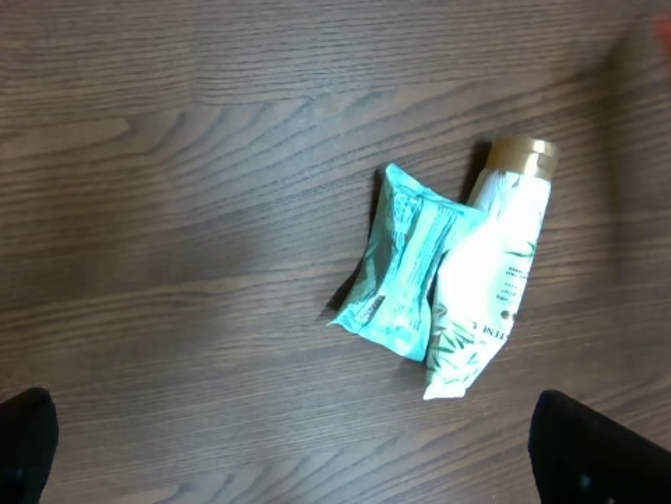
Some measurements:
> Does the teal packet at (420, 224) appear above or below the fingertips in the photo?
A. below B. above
B. above
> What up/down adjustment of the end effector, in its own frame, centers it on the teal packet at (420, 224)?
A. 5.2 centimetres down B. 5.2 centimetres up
A. 5.2 centimetres down
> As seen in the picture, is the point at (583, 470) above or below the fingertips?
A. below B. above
A. below
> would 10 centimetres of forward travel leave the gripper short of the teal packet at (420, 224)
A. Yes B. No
A. Yes
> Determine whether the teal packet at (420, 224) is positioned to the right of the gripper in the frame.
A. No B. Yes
B. Yes
